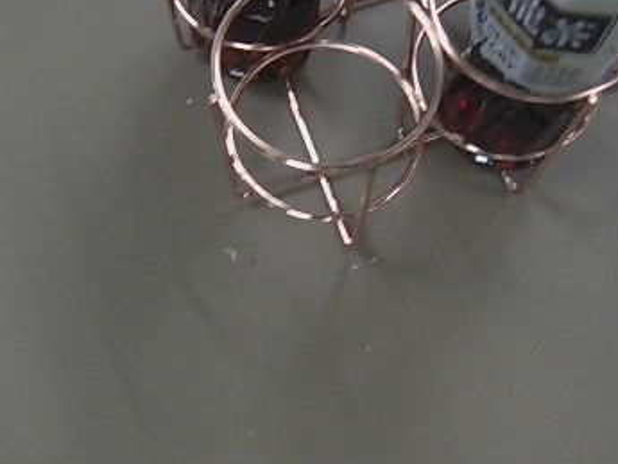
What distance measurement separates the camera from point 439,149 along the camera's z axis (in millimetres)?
428

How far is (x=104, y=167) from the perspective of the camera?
1.386ft

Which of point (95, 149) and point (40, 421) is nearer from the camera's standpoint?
point (40, 421)

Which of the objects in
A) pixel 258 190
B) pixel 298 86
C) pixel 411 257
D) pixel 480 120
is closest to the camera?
pixel 480 120

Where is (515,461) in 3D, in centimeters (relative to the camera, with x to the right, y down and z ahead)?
(9.5, 10.6, 38.2)

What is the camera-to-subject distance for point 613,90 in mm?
440

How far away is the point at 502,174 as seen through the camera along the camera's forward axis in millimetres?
422

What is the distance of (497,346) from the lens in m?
0.40

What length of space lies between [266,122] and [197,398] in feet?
0.47

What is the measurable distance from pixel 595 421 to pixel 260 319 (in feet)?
0.54

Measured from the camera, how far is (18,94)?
0.43 m

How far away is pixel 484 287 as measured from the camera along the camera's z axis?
1.334ft

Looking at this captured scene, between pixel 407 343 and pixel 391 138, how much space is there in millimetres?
106

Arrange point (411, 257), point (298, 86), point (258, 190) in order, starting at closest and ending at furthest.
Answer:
point (258, 190) < point (411, 257) < point (298, 86)

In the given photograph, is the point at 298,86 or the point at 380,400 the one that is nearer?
the point at 380,400

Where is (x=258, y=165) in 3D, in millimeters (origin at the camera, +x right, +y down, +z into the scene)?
(-25, -34, 423)

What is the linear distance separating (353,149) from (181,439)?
0.17m

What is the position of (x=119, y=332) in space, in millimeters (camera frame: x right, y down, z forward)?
(-91, 48, 398)

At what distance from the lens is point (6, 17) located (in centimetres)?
44.6

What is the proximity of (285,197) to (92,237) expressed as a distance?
0.320 feet

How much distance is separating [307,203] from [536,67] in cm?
14.8

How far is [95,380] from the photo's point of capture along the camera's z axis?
39.1cm

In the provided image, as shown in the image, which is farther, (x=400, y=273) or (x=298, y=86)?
(x=298, y=86)
